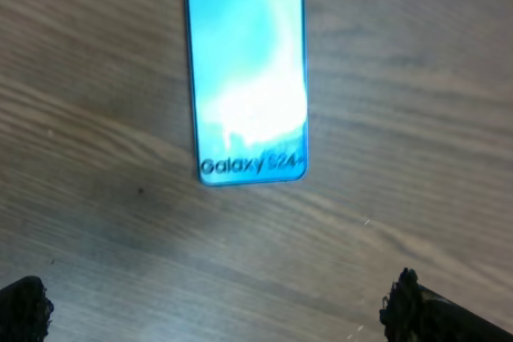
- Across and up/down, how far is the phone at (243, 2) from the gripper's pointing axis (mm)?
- Right by 13 millimetres, up by 67 millimetres
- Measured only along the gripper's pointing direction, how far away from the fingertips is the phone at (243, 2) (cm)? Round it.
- Roughly 18 centimetres
